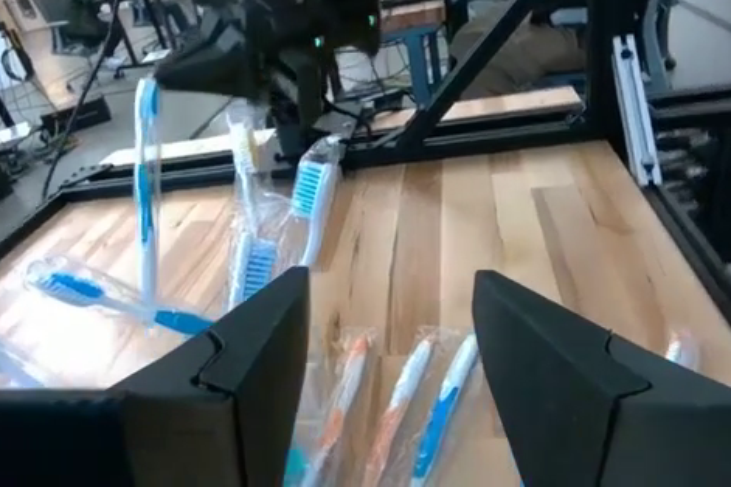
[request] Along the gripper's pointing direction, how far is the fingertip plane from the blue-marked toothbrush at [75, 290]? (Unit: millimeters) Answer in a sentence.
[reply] In the pointing direction, the distance still to close between the jaws and the blue-marked toothbrush at [75, 290] is 132mm.
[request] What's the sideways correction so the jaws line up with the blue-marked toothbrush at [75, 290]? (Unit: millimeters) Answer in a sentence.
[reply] The lateral move that lines the hand up with the blue-marked toothbrush at [75, 290] is 152mm to the left.
